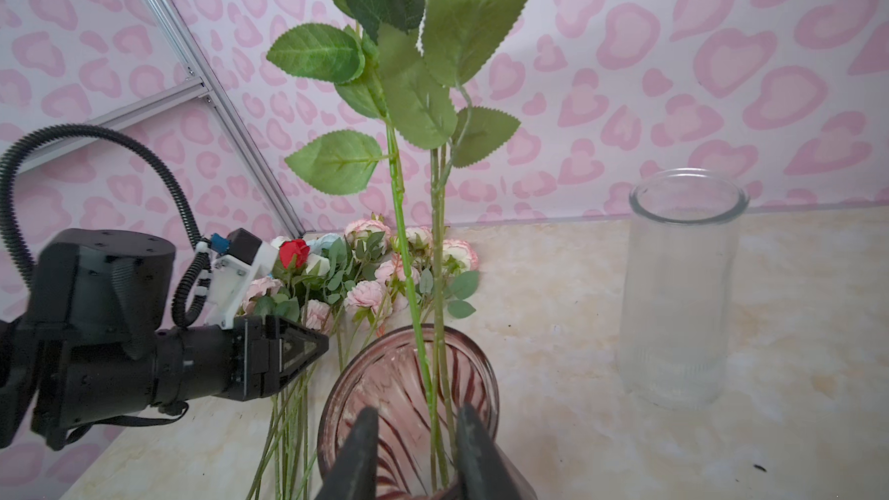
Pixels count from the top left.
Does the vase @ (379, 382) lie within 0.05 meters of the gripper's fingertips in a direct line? no
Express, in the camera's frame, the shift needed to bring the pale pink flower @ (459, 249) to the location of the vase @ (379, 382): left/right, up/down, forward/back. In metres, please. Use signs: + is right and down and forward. (-0.092, 0.059, -0.334)
